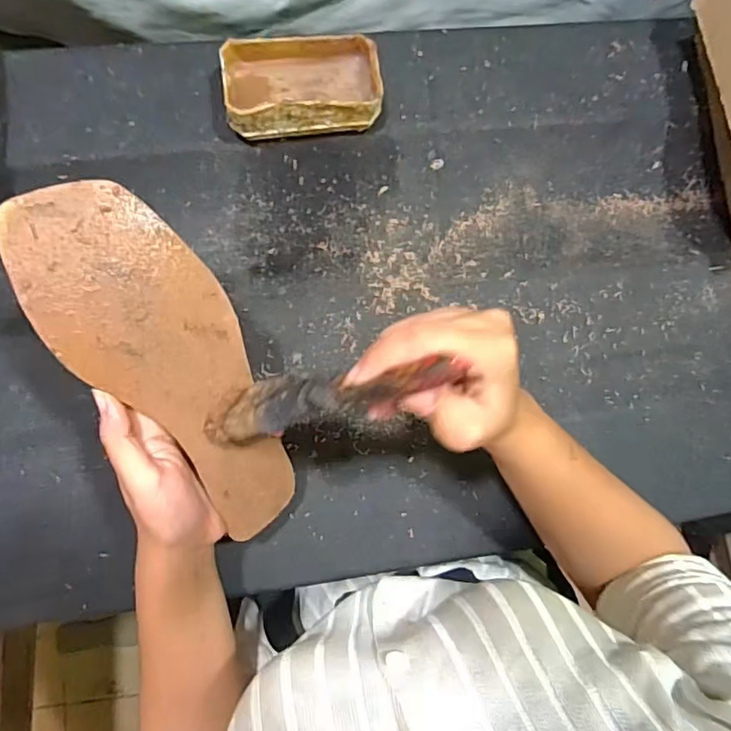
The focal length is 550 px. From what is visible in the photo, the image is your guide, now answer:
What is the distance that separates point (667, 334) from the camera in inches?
19.03

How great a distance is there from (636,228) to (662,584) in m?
0.340

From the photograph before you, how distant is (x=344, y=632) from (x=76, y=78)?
48.1 centimetres

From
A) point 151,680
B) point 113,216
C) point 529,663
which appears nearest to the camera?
point 529,663

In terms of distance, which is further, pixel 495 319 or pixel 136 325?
pixel 136 325

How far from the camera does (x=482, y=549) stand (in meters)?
0.438

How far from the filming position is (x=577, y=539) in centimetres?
36.3

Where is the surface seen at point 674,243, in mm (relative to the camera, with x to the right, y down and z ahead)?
(293, -116, 520)

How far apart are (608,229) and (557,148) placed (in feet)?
0.298

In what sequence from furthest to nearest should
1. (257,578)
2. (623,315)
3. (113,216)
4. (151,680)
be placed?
(623,315)
(257,578)
(151,680)
(113,216)

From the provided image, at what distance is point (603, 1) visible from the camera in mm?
736

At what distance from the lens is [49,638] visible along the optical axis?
1153 millimetres

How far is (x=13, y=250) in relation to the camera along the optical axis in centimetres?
27.4

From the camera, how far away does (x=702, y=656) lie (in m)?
0.259

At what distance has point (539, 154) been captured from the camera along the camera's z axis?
51.8cm

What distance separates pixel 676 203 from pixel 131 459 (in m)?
0.540

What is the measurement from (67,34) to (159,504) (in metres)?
0.696

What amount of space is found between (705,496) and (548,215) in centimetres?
28.6

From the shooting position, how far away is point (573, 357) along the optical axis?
0.475 metres

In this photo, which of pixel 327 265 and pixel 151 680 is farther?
pixel 327 265

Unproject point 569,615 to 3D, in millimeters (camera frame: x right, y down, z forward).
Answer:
(105, 129, 277)

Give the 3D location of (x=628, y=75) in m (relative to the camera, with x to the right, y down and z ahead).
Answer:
(0.246, -0.270, 0.518)

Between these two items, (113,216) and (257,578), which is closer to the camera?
(113,216)
